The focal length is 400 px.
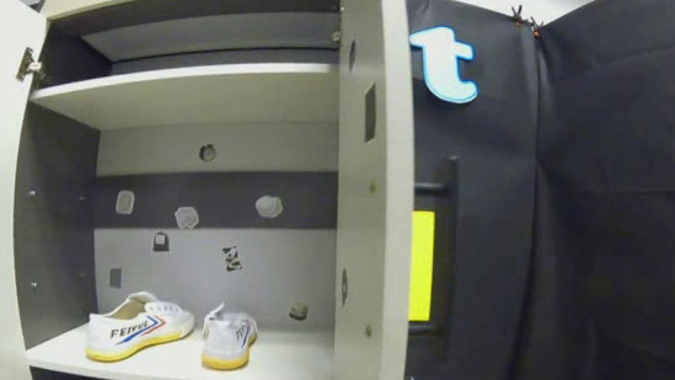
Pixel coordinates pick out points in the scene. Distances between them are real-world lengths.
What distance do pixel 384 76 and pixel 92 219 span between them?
2.324 feet

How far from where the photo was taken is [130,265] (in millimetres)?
687

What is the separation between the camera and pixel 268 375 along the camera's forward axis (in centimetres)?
43.0

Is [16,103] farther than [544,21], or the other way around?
[544,21]

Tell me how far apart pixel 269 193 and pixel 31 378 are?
55.6cm

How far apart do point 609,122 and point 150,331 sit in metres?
1.114

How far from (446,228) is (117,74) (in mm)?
883

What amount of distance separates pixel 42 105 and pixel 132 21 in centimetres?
21.9

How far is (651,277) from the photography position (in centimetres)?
61.5

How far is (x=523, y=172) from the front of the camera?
1059mm

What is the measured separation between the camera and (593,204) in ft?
2.734

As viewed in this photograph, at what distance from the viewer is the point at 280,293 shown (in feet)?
2.306

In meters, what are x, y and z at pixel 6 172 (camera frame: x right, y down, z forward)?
(-0.460, -0.056, 0.406)

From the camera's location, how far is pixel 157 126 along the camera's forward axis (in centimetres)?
72.2

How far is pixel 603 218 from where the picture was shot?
2.609 feet

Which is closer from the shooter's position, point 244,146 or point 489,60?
point 244,146

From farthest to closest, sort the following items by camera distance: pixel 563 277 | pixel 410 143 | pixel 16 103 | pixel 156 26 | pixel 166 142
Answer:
pixel 563 277 > pixel 166 142 > pixel 156 26 > pixel 16 103 > pixel 410 143

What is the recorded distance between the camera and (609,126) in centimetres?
81.7

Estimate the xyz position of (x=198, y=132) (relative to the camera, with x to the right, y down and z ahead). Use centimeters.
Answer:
(-26.7, -13.6, 72.7)

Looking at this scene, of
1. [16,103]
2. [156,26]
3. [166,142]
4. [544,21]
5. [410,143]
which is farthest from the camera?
[544,21]

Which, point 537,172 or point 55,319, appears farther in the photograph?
point 537,172

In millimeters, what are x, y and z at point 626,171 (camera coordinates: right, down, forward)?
(677, -86, 740)

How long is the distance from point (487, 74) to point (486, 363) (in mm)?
968
